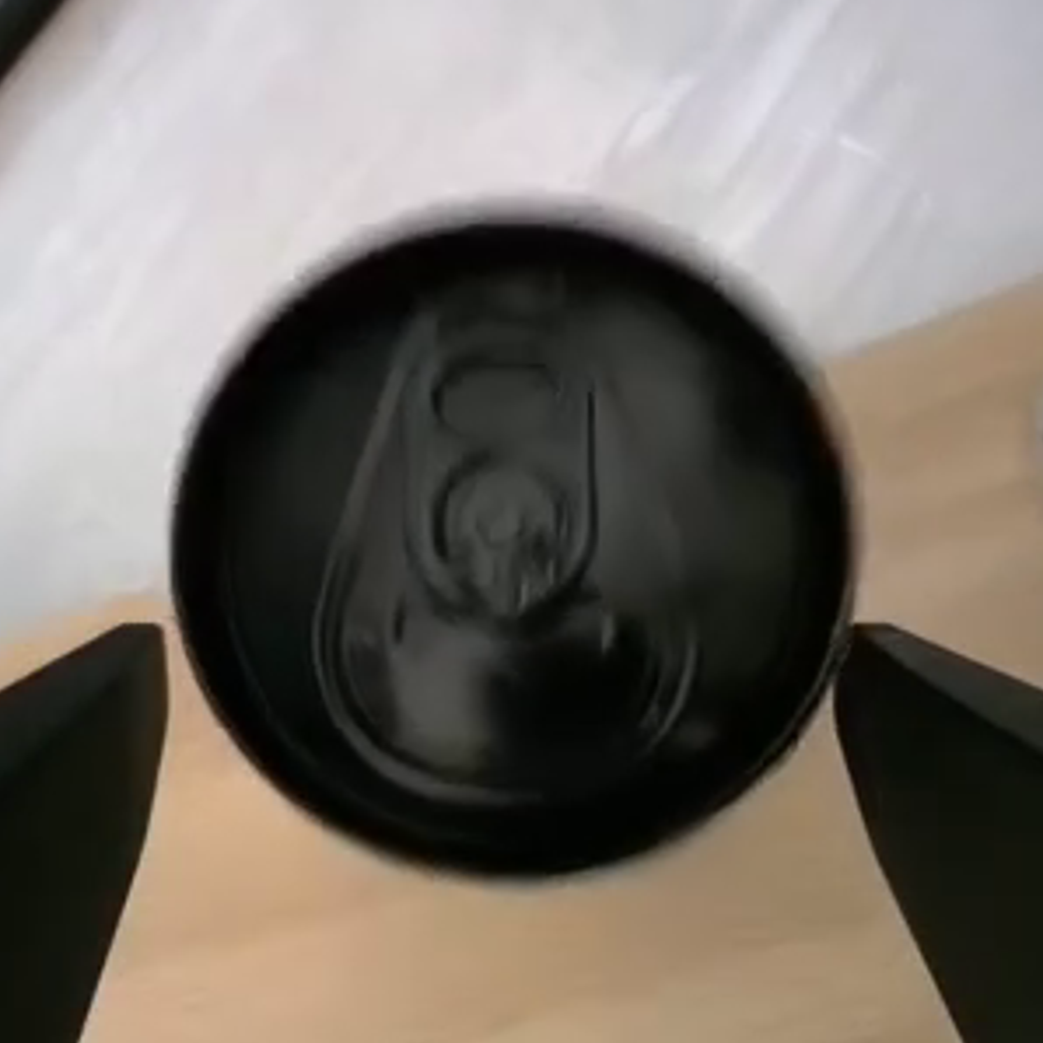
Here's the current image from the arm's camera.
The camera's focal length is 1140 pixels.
What's the actual width across the dark lid? 0.053 metres
